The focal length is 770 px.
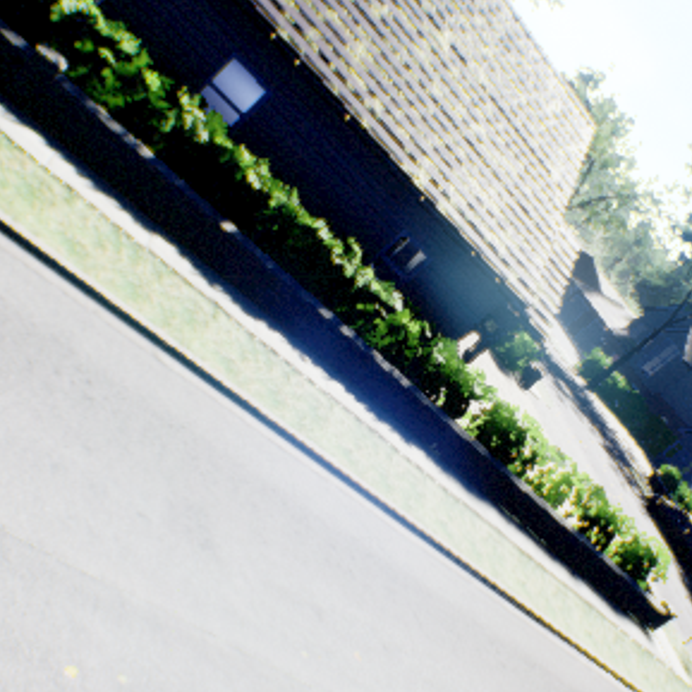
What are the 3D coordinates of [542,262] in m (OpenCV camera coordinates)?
(5.11, -2.11, 19.15)

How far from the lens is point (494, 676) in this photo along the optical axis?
38.8 feet

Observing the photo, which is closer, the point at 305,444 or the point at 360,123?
the point at 305,444

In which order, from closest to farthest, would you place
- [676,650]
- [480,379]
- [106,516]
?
[106,516] < [480,379] < [676,650]

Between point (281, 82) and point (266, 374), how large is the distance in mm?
6395

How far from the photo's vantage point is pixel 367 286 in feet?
52.0

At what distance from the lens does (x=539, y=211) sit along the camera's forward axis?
19424 millimetres

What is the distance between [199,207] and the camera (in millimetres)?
13774

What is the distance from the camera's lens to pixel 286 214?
14633mm

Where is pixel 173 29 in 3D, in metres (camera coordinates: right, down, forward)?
(-3.05, -5.85, 15.24)

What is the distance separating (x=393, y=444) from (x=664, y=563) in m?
10.4

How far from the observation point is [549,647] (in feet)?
47.5

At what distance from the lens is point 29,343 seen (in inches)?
354

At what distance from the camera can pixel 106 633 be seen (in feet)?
22.7

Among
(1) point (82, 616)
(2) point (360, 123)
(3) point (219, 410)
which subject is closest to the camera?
(1) point (82, 616)

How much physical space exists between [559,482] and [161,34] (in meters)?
13.1

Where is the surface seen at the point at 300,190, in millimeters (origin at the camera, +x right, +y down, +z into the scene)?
(-827, -3290, 16920)

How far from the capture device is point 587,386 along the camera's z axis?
54191 mm

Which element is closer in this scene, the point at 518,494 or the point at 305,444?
the point at 305,444

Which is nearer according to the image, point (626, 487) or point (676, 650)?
point (676, 650)

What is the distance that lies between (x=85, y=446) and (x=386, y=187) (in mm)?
10331

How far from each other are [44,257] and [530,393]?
988 inches

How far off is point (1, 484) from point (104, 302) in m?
3.92
